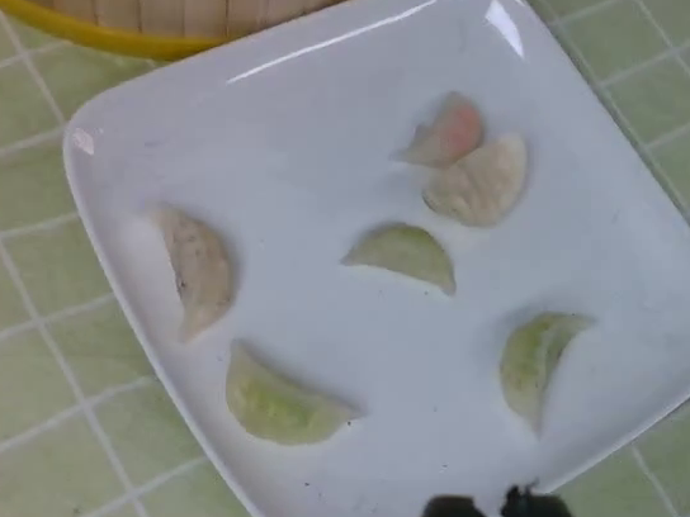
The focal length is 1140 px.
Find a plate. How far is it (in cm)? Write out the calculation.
Location: (251, 136)
Endpoints: (161, 379), (623, 135)
Apparent span = √((623 − 161)² + (379 − 135)²) = 522 px
True span ≈ 23.5 cm
Depth = focal length × true span ÷ apparent span = 1140 × 23.5 ÷ 522 = 51.3 cm
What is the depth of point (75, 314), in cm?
45.6
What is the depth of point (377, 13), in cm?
52.6
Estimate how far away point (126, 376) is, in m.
0.450
